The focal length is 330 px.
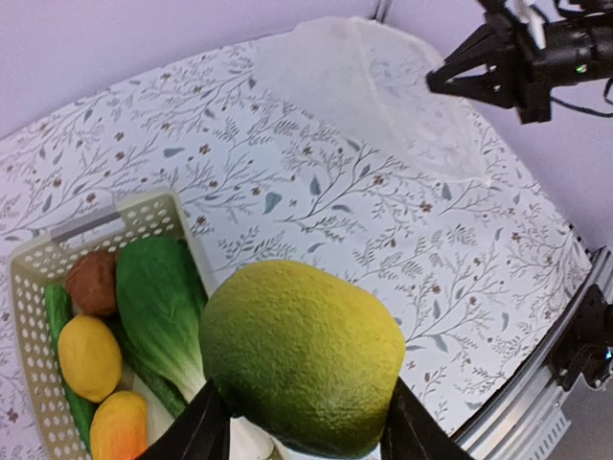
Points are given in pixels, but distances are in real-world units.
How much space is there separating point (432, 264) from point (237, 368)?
36.2 centimetres

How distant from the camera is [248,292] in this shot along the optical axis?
3.39 inches

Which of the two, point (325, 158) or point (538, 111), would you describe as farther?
point (325, 158)

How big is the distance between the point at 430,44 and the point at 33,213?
0.822m

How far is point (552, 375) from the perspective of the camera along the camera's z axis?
0.334 m

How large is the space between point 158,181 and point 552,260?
600 mm

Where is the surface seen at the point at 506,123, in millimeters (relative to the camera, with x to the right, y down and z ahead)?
(411, -208, 554)

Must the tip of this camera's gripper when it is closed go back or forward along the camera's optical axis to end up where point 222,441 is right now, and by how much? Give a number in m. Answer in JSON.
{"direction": "back", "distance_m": 0.032}

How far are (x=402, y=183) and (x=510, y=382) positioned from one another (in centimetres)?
31.2

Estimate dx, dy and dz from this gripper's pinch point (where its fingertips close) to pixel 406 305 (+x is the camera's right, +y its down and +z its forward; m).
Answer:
(0.120, 0.041, 0.269)

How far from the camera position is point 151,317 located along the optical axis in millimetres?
259

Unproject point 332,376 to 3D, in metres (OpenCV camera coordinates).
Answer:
(0.007, 0.035, 0.071)

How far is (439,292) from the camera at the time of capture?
374mm

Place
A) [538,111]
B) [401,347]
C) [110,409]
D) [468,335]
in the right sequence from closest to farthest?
[401,347] → [538,111] → [110,409] → [468,335]

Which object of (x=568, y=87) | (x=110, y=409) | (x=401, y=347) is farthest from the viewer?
(x=568, y=87)

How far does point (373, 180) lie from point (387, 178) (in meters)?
0.022

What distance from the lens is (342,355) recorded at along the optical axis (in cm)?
7.4

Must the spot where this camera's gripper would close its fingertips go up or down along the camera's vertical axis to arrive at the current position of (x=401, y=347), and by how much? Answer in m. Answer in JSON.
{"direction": "up", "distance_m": 0.018}

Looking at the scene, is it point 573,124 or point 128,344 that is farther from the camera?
point 573,124

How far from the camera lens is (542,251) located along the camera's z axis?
16.65 inches

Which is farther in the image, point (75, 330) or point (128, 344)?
point (128, 344)

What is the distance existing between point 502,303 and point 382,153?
0.272 meters

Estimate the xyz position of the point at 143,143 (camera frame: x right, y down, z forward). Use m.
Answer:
(-0.232, -0.119, 0.423)

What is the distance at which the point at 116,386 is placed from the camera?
25.5cm

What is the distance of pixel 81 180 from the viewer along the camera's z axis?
385 mm

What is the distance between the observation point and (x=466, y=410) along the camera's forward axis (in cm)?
31.0

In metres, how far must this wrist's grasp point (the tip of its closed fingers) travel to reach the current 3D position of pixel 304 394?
0.027
